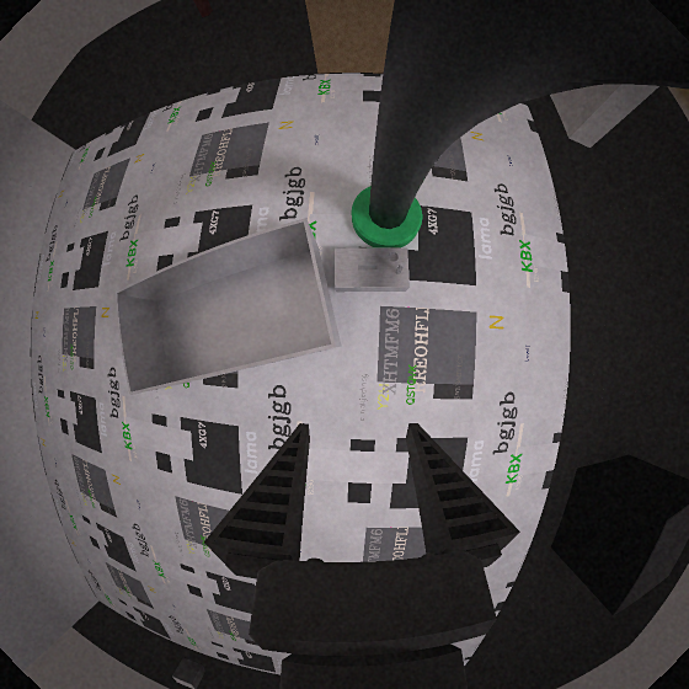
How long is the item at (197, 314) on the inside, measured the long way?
Approximately 248 millimeters.
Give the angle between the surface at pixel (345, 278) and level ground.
Approximately 0°.
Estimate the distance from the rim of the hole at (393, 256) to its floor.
Approximately 6 millimeters.
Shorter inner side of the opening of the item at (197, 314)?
Approximately 123 millimeters.
